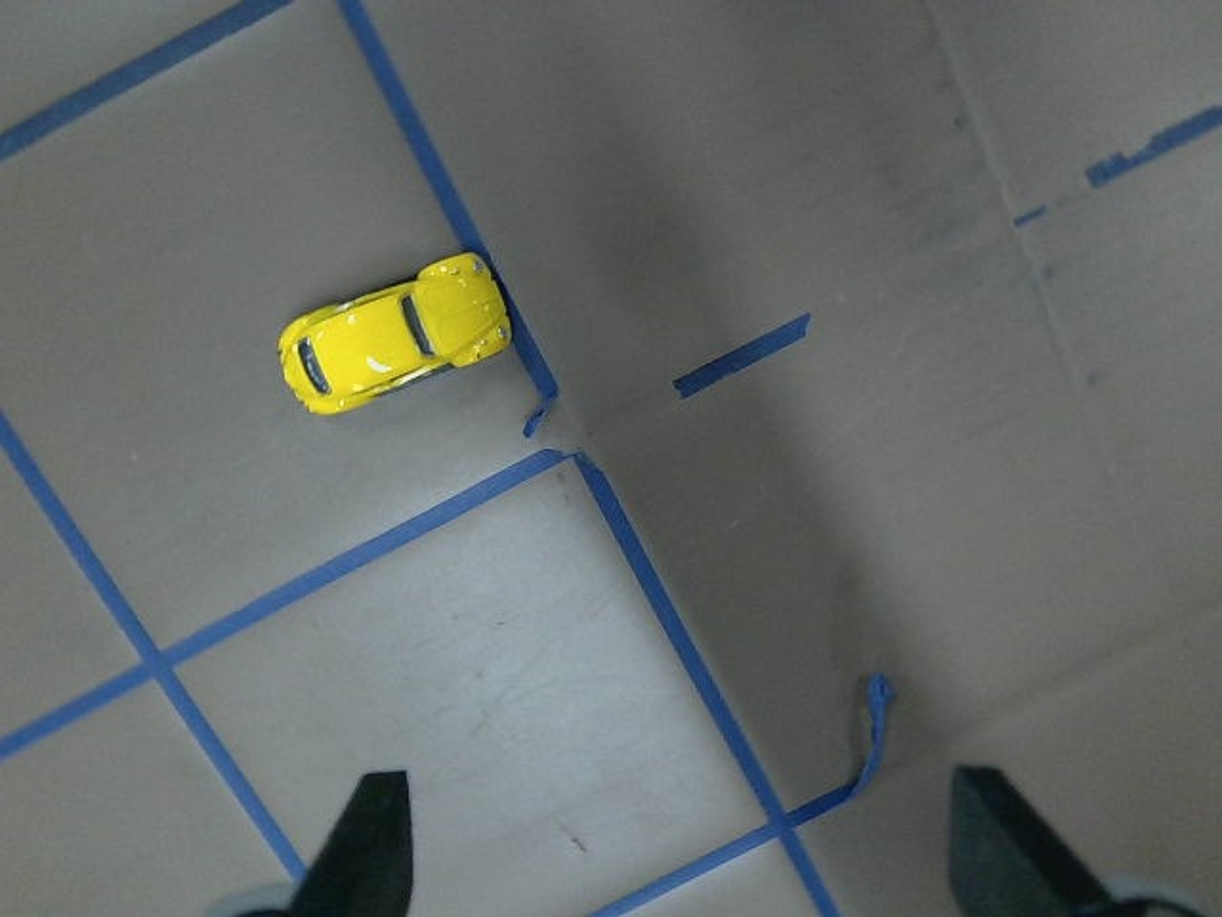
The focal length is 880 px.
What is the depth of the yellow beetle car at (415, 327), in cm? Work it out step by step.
True size ≈ 10.6 cm
Endpoints: (285, 380), (500, 294)
Apparent size = √((500 − 285)² + (380 − 294)²) = 232 px
Distance = focal length × true size / apparent size = 880 × 10.6 / 232 = 40.2 cm
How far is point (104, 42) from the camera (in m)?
0.397
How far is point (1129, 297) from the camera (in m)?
0.444
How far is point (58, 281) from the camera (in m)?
0.415
